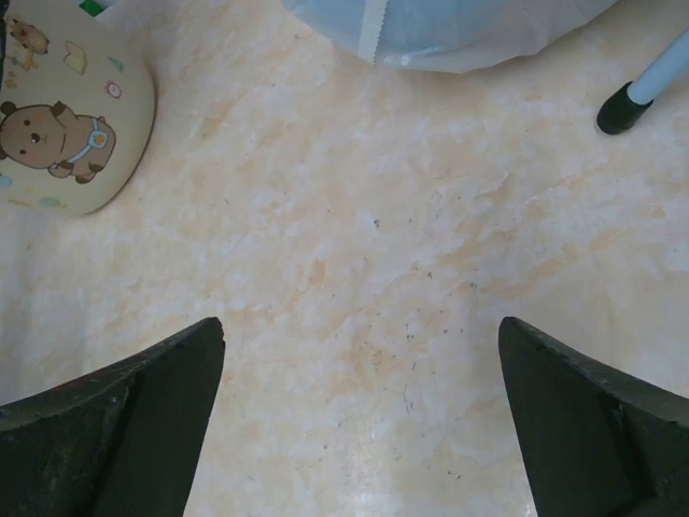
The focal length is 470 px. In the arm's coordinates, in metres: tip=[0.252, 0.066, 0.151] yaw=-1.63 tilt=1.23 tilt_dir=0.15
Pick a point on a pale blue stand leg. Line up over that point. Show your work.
Pale blue stand leg: at (682, 54)
Going straight down, the gripper lands at: (489, 362)
Gap right in the image ≈ 0.114 m
Gap up in the image ≈ 0.125 m
Image right, in the arm's axes = (cos(yaw), sin(yaw)) = (cos(-1.63), sin(-1.63)) = (-0.059, -0.998)
Image up, in the arm's axes = (-sin(yaw), cos(yaw)) = (0.998, -0.059)
Move = gap right × image right + gap up × image up = 0.114 × (-0.059, -0.998) + 0.125 × (0.998, -0.059) = (0.118, -0.121) m
New position = tip + move = (0.252, 0.066) + (0.118, -0.121) = (0.370, -0.055) m
Length of the move = √(0.118² + (-0.121)²) = 0.169 m
Lined up before moving (within 0.02 m)? 0.169 ≥ 0.02, so no
